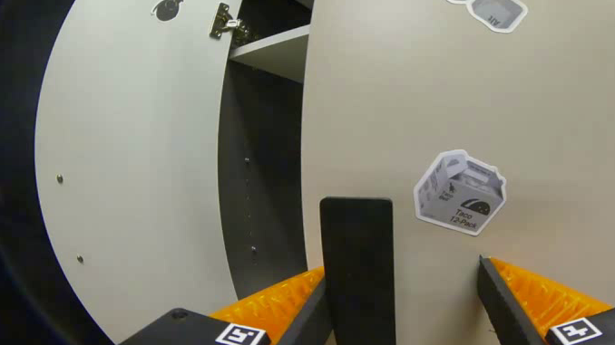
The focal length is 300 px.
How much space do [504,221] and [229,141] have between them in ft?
1.255

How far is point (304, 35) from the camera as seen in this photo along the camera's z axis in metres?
0.327

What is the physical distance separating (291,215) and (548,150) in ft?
1.533

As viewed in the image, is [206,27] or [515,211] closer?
[515,211]

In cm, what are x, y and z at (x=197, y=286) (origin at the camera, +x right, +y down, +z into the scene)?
(-16.9, 18.0, 35.6)

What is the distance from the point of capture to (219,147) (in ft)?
1.343

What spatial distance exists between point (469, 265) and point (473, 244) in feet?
0.052

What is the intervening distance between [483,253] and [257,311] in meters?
0.120

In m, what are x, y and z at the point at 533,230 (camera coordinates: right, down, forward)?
(0.116, 0.041, 0.117)

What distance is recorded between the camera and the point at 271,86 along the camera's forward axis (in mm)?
489

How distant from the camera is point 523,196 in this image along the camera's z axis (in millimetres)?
119

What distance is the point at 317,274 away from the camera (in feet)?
0.475

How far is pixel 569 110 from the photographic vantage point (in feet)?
0.333

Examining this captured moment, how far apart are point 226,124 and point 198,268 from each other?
236mm

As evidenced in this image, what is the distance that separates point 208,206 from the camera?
0.387 m

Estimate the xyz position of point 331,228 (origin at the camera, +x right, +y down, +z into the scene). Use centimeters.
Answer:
(1.0, 3.0, 13.5)

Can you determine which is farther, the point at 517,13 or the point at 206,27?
the point at 206,27

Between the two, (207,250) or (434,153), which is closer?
(434,153)

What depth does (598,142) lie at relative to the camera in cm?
9.4

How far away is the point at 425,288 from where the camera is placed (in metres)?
0.149

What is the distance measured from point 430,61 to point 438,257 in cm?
12.7
